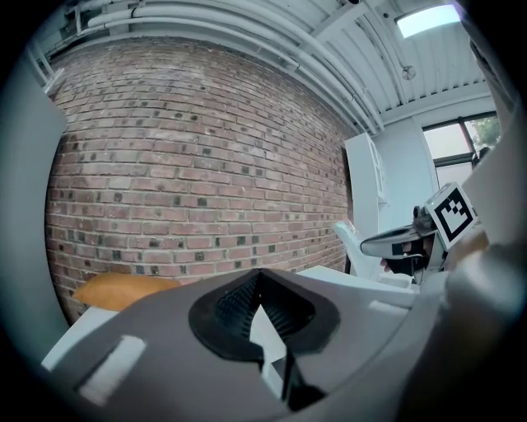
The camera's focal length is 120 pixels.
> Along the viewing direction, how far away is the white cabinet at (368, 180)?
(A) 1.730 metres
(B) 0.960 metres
(B) 0.960 metres
